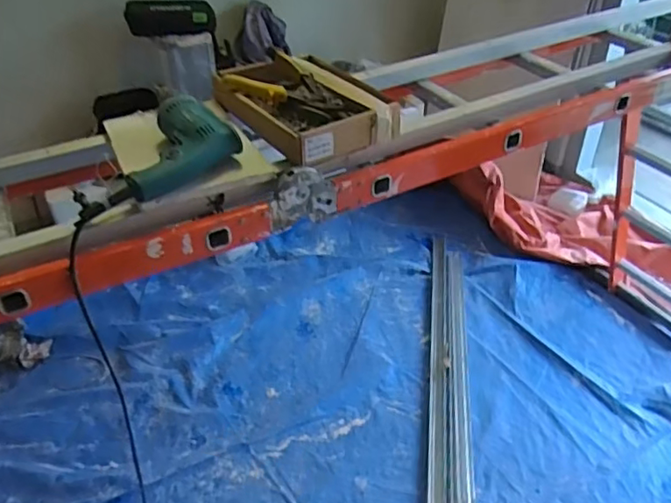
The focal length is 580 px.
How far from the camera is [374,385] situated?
2072 mm

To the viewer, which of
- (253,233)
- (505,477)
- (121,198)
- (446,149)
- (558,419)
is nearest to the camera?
(121,198)

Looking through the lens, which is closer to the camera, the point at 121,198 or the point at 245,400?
the point at 121,198

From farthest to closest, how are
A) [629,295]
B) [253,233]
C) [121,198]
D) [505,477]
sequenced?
1. [629,295]
2. [505,477]
3. [253,233]
4. [121,198]

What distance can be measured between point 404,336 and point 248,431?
27.52 inches

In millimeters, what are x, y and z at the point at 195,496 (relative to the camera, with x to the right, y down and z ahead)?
(-423, 740, 1763)

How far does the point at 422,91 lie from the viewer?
3.942ft

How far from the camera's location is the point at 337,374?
212.3 cm

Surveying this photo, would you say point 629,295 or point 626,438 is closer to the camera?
point 626,438

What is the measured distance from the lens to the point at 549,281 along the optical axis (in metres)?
2.468

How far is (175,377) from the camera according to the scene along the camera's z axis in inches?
84.50

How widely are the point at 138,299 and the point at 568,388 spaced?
1.754 meters

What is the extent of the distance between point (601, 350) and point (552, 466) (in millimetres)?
628

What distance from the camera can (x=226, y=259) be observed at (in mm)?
2699

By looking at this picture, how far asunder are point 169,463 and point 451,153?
1418 mm

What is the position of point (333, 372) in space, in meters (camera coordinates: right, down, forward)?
(-0.008, 0.443, 2.130)

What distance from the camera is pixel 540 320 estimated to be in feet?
7.692

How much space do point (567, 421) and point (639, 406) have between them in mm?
262

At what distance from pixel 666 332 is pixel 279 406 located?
1458mm

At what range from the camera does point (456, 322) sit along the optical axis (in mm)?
2326

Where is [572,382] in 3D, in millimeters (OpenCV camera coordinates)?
(847, 468, 2084)

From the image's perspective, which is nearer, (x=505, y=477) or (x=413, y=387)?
(x=505, y=477)

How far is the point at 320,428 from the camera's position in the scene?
1944 millimetres
